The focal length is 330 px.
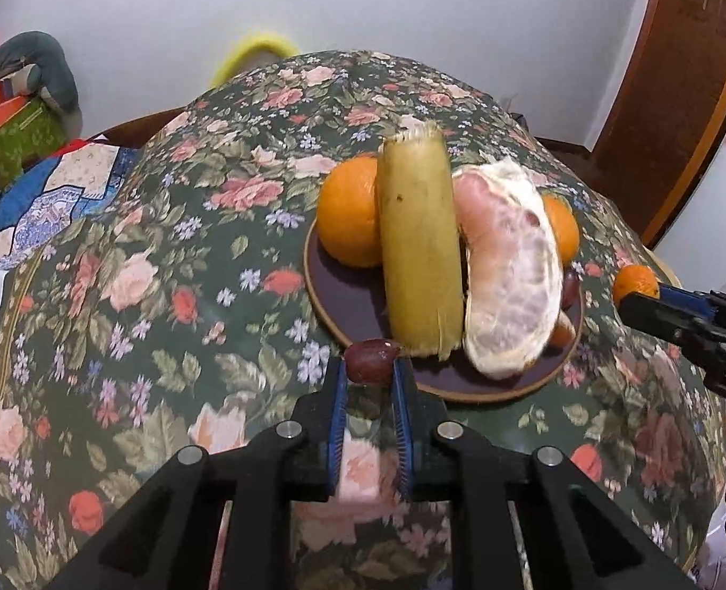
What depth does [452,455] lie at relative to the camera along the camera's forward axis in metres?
0.07

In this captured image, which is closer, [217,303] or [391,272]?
[391,272]

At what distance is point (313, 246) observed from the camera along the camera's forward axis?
0.676ft

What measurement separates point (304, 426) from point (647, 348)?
0.880 ft

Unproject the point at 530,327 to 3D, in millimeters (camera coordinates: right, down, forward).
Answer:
(79, 16, 140)

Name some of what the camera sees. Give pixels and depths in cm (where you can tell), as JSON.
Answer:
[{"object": "small dark red fruit", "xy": [372, 360], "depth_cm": 12.3}, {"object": "corn cob", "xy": [418, 245], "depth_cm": 14.2}, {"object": "wooden door", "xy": [690, 75]}, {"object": "dark plate", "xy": [349, 314], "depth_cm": 17.9}, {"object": "green floral cloth", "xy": [131, 272], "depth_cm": 17.7}]

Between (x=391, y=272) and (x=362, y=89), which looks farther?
(x=362, y=89)

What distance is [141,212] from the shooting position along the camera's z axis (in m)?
0.21

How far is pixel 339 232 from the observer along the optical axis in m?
0.17

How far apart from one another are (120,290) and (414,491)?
0.657 feet

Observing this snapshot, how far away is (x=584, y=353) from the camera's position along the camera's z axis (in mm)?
178

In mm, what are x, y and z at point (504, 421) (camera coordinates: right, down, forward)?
(74, 67, 152)

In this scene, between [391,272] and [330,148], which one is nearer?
[391,272]

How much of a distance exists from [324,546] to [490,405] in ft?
0.36

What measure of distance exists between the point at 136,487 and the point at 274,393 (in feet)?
0.28

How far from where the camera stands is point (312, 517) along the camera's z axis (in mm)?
115

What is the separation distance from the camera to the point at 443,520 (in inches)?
4.63

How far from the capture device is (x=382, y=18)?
3.311ft
